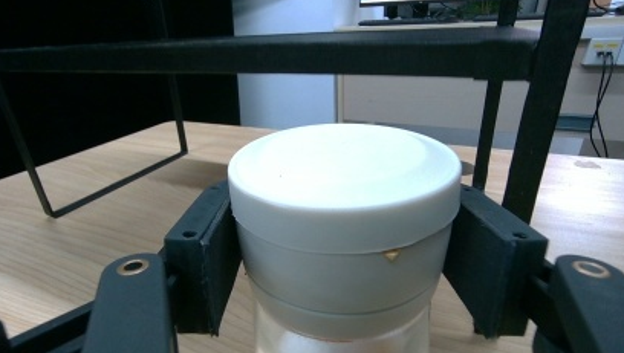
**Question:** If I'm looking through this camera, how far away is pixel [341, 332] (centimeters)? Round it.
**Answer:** 7

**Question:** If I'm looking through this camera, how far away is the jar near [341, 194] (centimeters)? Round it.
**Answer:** 7

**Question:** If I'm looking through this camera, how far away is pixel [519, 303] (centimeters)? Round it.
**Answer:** 7

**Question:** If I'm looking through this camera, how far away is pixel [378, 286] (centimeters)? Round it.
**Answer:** 7

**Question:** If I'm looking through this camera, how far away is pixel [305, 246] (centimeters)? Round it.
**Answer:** 7

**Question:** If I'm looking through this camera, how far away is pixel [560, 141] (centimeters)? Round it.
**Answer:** 125

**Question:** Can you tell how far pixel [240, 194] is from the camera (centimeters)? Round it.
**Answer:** 7

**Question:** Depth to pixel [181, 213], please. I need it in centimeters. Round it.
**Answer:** 36

